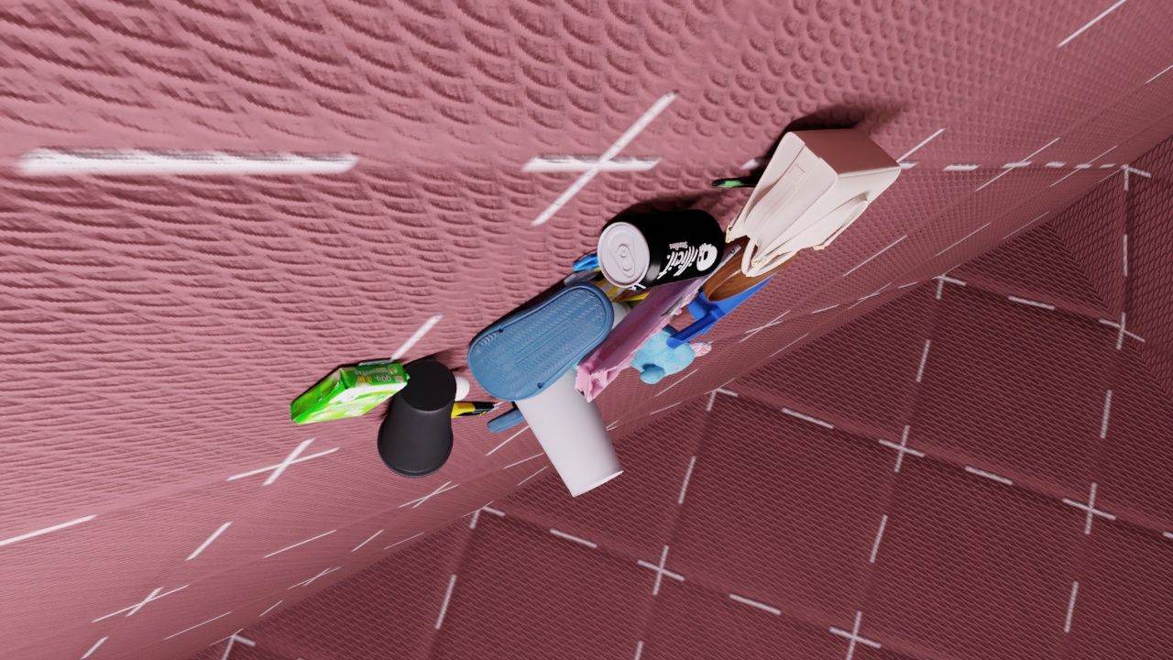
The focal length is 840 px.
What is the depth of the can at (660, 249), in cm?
94.4
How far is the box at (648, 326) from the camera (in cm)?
105.9
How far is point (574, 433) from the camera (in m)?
1.162
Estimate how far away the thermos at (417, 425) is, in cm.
111.2
